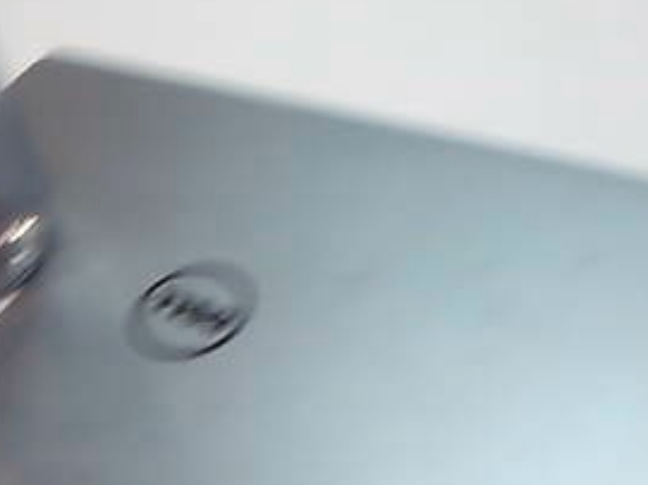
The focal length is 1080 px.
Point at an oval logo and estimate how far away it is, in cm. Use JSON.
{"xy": [197, 309], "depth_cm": 36.4}
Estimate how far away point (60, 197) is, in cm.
42.7
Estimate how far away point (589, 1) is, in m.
0.493
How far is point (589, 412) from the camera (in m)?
0.301
